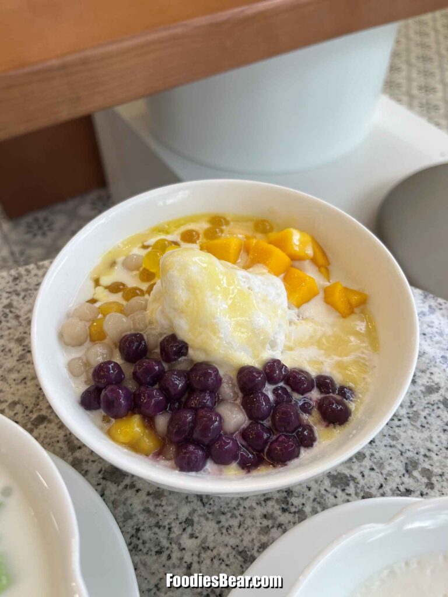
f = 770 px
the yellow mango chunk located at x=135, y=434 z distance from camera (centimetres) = 35.0
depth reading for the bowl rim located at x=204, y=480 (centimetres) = 32.8
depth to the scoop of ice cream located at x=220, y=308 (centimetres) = 36.1
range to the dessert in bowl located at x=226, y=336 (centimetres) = 36.1
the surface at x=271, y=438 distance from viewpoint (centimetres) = 35.3
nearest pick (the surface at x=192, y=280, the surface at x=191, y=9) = surface at x=192, y=280
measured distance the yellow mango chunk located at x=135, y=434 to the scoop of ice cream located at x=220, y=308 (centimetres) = 7.0
